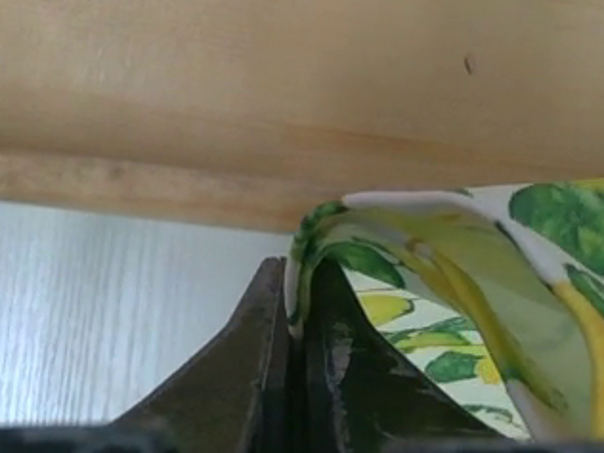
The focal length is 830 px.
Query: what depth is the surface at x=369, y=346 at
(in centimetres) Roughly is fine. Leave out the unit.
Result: 10
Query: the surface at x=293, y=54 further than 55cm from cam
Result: No
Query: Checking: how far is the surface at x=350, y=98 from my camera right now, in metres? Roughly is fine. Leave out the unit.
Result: 0.30
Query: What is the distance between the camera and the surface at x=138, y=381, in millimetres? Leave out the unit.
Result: 296
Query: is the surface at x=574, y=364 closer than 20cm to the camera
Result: Yes
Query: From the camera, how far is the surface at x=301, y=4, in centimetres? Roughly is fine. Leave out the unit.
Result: 30
